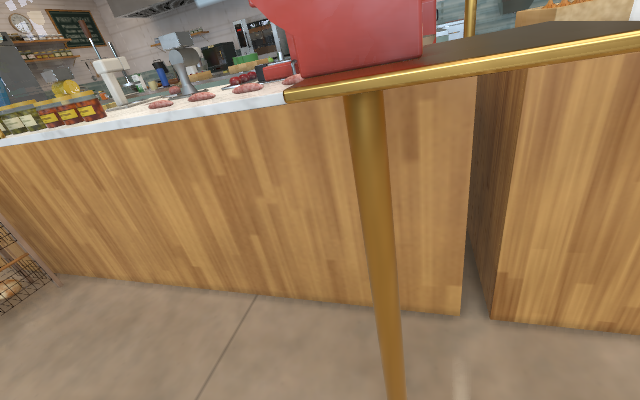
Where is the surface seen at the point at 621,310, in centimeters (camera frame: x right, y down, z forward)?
(93.9, 34.4, 87.5)

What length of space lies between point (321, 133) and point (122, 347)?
1306 mm

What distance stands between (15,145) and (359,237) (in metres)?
1.628

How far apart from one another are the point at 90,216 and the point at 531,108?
1866 mm

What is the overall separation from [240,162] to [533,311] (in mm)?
1142

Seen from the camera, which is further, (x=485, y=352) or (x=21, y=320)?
(x=21, y=320)

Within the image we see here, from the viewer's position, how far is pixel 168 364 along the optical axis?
3.743 ft

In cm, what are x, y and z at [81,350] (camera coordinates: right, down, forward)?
(-109.5, 69.1, 129.0)

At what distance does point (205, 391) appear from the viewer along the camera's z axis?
3.335 ft

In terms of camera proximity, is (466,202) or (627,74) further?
(466,202)

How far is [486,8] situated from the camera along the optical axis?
4229 mm

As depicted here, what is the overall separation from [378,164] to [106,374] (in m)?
1.494

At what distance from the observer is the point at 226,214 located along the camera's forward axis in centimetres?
114.8

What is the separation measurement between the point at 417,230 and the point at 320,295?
55.4cm

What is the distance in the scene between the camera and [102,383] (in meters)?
1.124

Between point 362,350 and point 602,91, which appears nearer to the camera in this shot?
point 602,91

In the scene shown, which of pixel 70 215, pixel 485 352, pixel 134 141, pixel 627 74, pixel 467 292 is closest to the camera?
pixel 627 74

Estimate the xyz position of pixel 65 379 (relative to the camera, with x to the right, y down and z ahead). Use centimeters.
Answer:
(-106.2, 74.9, 117.3)

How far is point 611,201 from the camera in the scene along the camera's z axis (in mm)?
724

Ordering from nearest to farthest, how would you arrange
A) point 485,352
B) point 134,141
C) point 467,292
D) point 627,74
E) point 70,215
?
point 627,74 < point 485,352 < point 134,141 < point 467,292 < point 70,215

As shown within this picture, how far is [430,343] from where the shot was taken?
101.1cm

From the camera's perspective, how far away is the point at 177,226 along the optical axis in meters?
1.278

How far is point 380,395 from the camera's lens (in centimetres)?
89.8
